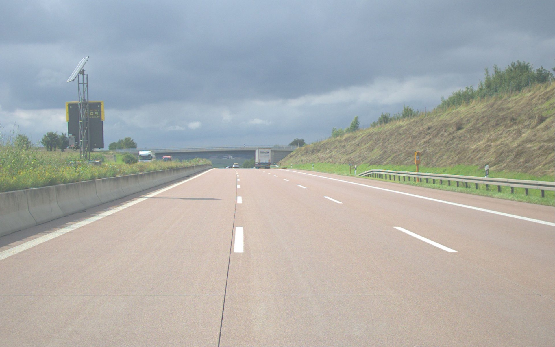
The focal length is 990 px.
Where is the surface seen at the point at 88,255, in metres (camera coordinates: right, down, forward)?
(-2.85, 1.30, 15.12)

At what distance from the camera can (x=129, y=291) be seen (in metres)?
11.1

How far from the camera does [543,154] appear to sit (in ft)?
182

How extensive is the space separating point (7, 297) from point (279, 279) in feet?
11.1

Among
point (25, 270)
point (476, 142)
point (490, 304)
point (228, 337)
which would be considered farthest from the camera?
point (476, 142)

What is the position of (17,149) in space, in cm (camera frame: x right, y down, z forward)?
(-670, -52, 2572)

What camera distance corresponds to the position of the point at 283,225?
22.1 meters

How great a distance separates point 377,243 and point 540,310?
773 centimetres

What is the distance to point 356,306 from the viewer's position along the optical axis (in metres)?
10.1

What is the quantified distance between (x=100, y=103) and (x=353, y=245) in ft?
80.1

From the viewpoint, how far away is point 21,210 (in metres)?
20.8

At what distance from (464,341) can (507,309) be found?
6.30ft

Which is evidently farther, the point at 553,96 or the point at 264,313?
the point at 553,96

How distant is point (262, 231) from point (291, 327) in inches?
441

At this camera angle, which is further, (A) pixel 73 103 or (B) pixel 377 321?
(A) pixel 73 103

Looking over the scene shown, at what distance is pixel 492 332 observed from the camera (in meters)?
8.70

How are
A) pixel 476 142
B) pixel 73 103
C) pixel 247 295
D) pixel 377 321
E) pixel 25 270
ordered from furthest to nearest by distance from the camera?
pixel 476 142 > pixel 73 103 > pixel 25 270 > pixel 247 295 > pixel 377 321

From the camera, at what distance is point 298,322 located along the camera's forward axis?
9147 millimetres

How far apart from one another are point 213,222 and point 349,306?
42.3 ft

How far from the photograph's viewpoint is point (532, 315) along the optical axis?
958cm

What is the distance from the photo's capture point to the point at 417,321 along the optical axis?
30.4 ft

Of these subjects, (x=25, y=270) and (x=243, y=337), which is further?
(x=25, y=270)

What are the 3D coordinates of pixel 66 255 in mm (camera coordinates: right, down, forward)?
(-3196, 1300, 15155)
